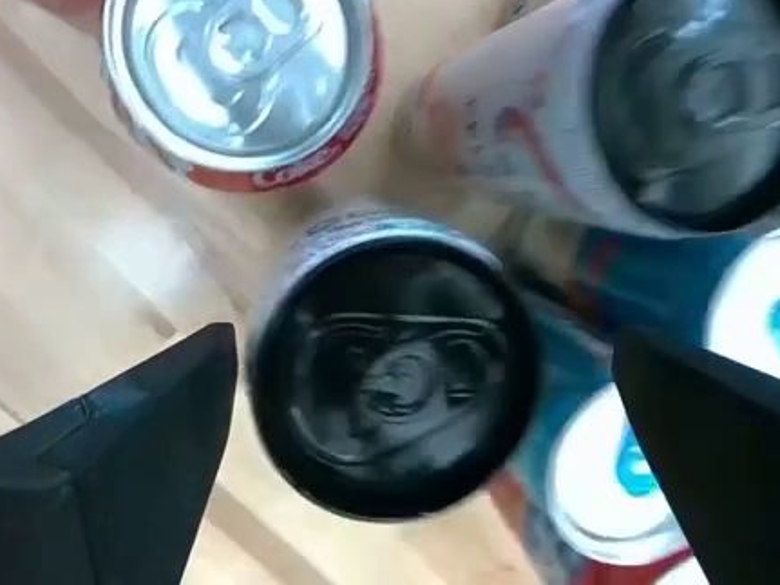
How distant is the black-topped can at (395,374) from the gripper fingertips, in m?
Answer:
0.009
